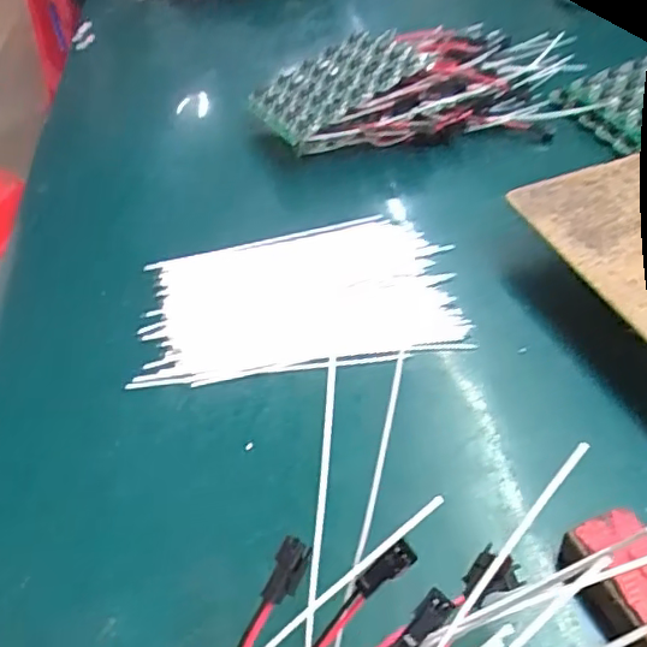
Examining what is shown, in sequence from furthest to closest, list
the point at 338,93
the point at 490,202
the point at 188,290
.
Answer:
the point at 338,93 > the point at 490,202 > the point at 188,290

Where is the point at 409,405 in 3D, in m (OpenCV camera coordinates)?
(0.041, 0.039, 0.327)

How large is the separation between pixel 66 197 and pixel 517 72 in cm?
34.9

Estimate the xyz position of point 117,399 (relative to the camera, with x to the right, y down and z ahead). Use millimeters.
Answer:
(-103, 38, 343)

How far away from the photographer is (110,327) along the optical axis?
0.378m

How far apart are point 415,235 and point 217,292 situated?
128 mm

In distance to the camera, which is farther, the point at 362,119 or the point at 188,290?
the point at 362,119

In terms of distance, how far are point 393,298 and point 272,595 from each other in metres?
0.212

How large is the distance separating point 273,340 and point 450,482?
0.384ft

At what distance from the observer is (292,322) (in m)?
0.369

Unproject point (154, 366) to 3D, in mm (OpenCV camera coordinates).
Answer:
(-87, 22, 354)

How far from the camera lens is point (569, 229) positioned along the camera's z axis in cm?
36.3

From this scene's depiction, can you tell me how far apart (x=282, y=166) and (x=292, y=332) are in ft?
0.614

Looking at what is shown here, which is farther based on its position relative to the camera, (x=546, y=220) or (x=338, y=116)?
(x=338, y=116)

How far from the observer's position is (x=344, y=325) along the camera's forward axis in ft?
1.200

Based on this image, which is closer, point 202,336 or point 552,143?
point 202,336

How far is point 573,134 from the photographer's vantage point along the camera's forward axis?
505 mm

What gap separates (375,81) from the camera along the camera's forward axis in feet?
1.604

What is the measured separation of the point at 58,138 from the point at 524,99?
0.381 m

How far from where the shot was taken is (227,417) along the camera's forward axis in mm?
327

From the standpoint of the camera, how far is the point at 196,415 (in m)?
0.331

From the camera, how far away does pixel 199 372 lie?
1.150 ft

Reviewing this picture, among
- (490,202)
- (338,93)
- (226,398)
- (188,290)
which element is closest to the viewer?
(226,398)
